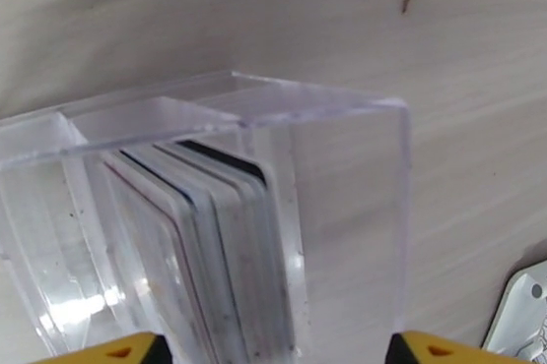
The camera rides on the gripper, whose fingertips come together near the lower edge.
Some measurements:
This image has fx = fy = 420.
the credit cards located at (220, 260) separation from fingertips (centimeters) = 3.5
